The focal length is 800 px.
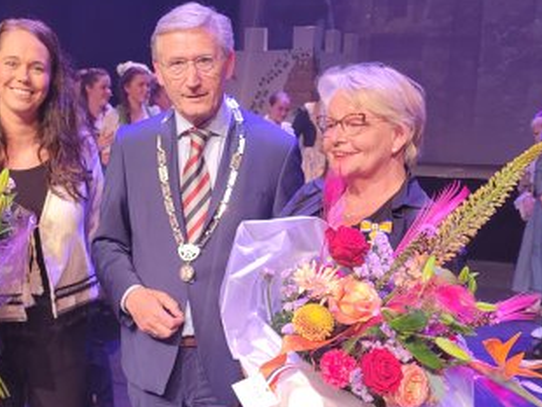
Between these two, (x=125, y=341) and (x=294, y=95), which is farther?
(x=294, y=95)

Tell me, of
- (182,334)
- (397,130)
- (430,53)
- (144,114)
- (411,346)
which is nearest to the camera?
(411,346)

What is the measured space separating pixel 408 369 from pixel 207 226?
0.82m

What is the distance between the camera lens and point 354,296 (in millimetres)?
1362

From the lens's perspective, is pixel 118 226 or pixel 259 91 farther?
pixel 259 91

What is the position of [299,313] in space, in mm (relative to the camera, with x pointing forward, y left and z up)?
(1377, -49, -191)

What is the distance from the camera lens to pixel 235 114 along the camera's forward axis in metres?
2.16

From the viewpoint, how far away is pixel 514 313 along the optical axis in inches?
60.5

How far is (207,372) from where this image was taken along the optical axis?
2.02 m

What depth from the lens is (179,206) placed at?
208 centimetres

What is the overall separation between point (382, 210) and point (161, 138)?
700mm

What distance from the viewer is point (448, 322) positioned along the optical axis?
1420 mm

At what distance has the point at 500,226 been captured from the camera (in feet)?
26.5

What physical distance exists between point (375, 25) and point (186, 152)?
7820 millimetres

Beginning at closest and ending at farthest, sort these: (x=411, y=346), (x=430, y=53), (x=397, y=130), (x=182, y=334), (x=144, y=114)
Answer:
(x=411, y=346)
(x=397, y=130)
(x=182, y=334)
(x=144, y=114)
(x=430, y=53)

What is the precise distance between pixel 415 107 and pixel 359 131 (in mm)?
140

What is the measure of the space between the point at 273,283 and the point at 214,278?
47 centimetres

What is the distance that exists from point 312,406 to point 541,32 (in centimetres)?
798

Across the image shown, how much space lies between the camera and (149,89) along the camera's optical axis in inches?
237

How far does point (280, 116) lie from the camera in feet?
26.5

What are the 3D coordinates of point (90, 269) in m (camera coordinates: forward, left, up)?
(2.23, 0.51, -0.19)

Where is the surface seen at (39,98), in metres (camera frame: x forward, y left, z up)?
(2.17, 0.63, 0.28)

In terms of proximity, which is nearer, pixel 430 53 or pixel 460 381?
pixel 460 381
